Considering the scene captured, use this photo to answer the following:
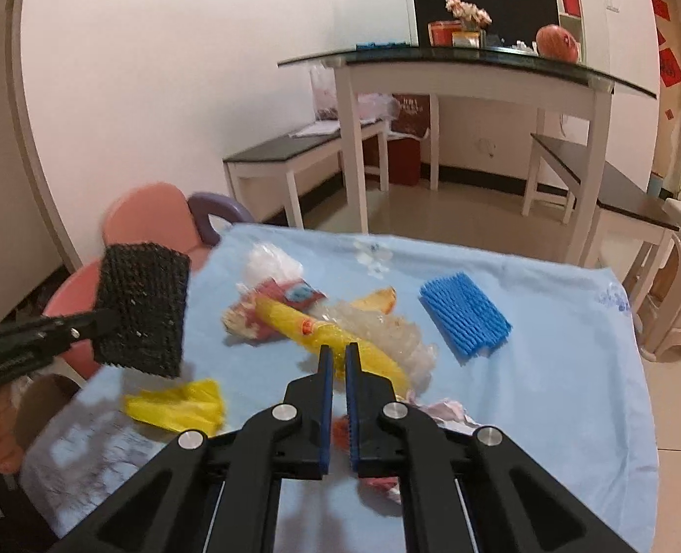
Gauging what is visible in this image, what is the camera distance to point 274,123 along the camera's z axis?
1219 millimetres

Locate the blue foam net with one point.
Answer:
(465, 320)

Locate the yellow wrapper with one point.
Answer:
(336,337)

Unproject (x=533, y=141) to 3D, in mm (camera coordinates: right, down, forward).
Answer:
(920, -647, 1127)

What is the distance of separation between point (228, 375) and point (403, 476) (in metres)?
0.220

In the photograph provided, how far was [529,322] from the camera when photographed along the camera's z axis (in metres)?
0.243

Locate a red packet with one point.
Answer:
[282, 296]

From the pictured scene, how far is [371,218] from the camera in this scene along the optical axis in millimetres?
1490

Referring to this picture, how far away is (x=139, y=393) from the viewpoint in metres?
0.215

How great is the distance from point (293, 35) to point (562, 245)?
1.645 metres

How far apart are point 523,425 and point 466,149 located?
179.6 cm

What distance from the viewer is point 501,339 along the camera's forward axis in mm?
228

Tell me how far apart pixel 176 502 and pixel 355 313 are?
184mm

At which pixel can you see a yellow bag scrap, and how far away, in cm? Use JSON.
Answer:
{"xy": [179, 403], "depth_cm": 19.5}

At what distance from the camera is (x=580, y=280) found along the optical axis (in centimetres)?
26.3

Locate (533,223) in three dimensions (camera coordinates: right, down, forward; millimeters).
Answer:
(997, -274, 1323)

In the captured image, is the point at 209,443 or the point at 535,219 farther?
the point at 535,219

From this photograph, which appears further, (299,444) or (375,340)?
(375,340)

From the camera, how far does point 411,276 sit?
0.316 m

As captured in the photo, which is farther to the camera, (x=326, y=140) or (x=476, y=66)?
(x=326, y=140)

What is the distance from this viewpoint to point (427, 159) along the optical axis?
5.612 feet

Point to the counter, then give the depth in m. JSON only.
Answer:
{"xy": [562, 337], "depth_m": 0.221}
